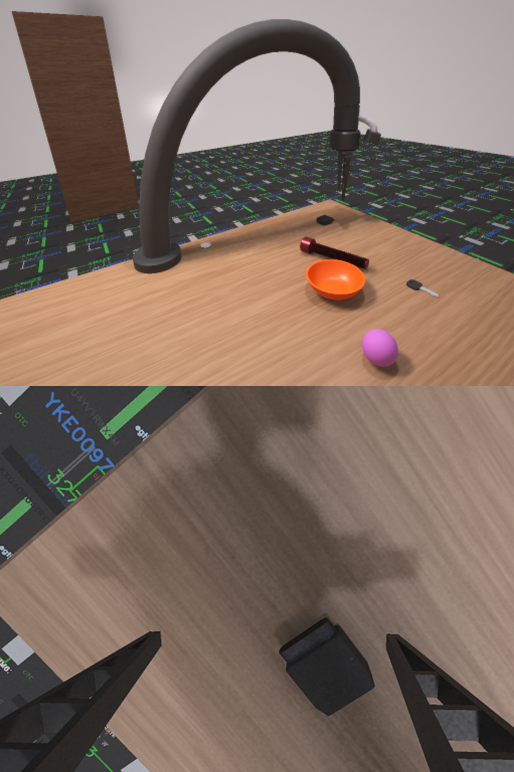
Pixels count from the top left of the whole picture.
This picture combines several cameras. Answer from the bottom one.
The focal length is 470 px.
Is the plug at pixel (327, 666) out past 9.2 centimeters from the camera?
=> yes
